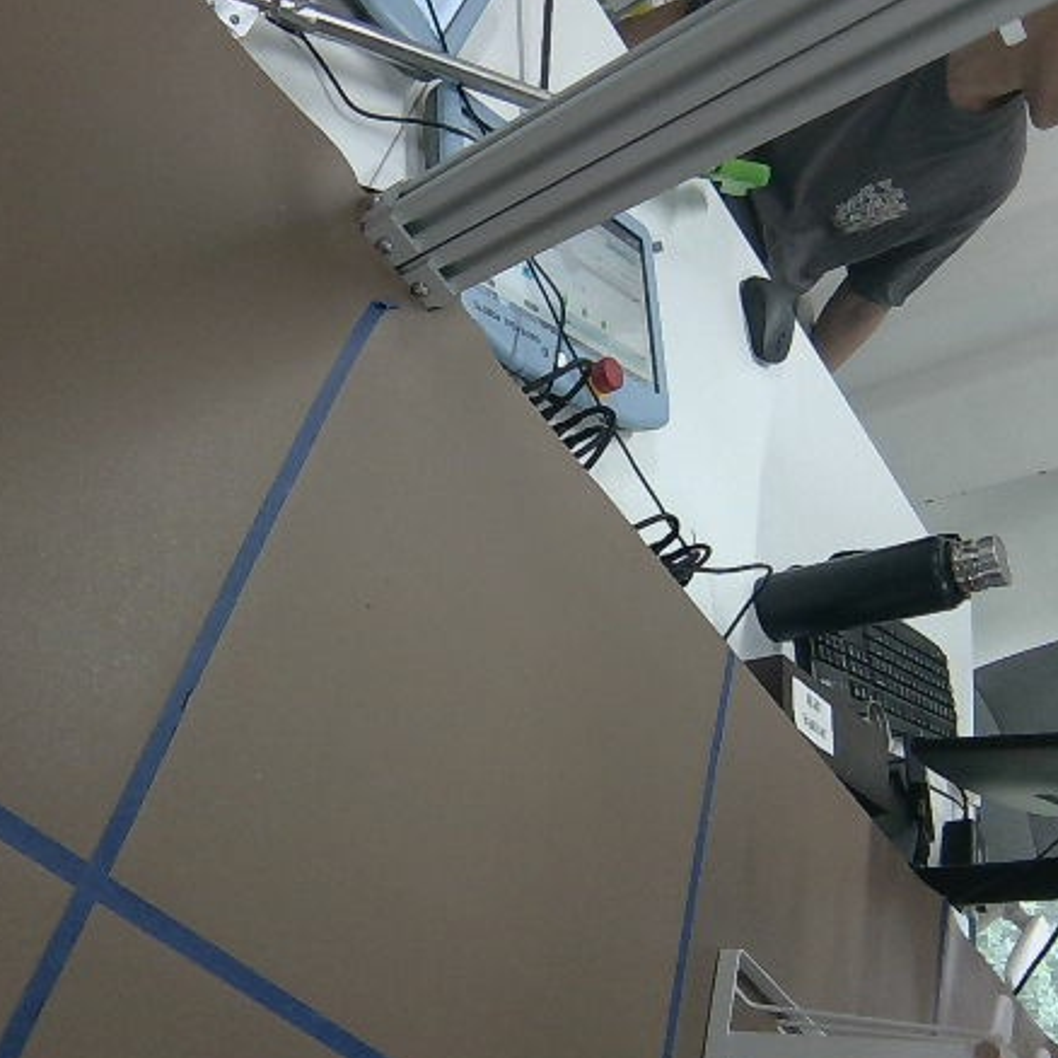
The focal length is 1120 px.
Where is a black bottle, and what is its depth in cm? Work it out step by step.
Position in the image: (926, 576)
Edge pixels: (757, 611), (1005, 559)
Size in the image = √((1005 - 757)² + (611 - 559)²) = 253 px
Actual size ≈ 22.6 cm
Depth = focal length × actual size / size in the image = 1120 × 22.6 / 253 = 100.0 cm
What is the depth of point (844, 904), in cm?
88.2
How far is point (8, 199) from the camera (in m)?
0.454
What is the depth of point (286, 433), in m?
0.541
